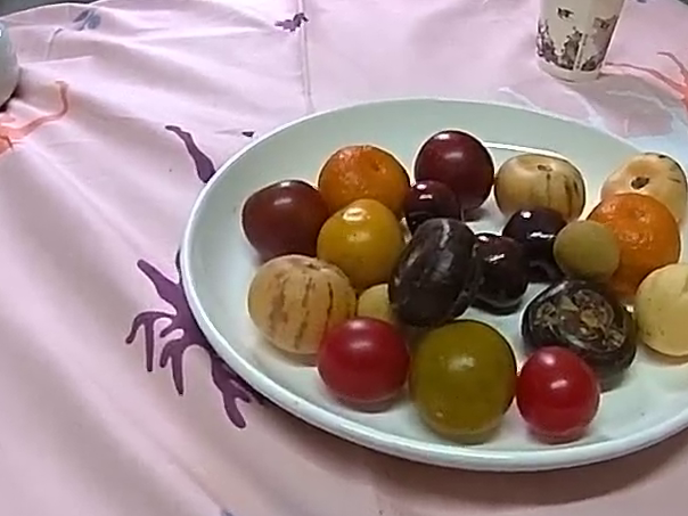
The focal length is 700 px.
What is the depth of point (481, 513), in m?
0.233
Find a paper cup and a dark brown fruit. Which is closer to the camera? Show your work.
Paper cup: pixel (580, 0), depth: about 43.2 cm
Dark brown fruit: pixel (435, 277), depth: about 23.6 cm
Comparison: 23.6 < 43.2
Closer to the camera: dark brown fruit
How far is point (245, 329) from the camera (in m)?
0.273
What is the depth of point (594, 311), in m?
0.259
